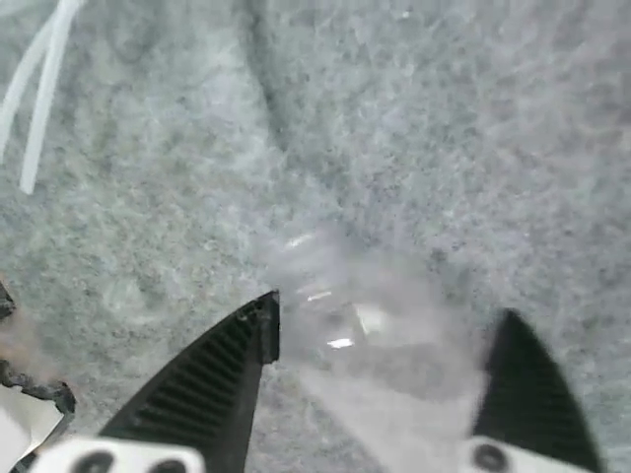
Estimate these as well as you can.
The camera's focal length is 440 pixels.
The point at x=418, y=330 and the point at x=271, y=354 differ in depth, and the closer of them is the point at x=271, y=354.
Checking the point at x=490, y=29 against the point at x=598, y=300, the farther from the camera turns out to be the point at x=598, y=300.
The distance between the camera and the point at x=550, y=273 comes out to 0.13 m.
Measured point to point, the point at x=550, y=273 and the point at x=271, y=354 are 0.08 m apart.
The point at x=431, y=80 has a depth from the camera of 0.11 m.
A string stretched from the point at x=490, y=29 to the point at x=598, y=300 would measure 0.08 m.
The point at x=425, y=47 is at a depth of 0.11 m.
